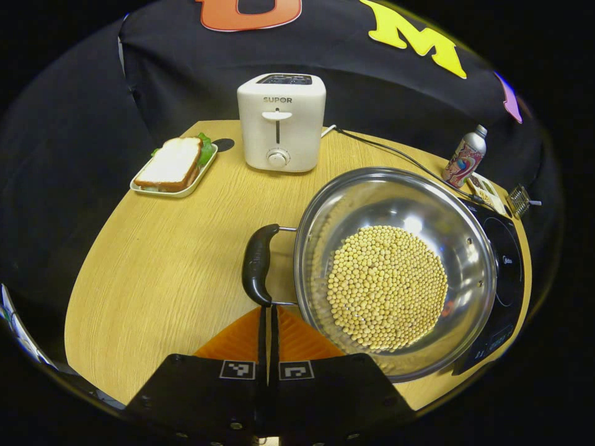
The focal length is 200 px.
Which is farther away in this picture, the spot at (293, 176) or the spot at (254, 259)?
spot at (293, 176)
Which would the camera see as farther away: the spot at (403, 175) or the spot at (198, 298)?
spot at (403, 175)
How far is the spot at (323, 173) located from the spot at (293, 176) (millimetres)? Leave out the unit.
56
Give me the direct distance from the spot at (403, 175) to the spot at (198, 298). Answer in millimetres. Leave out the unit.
306
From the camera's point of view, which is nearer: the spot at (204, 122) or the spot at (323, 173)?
spot at (323, 173)
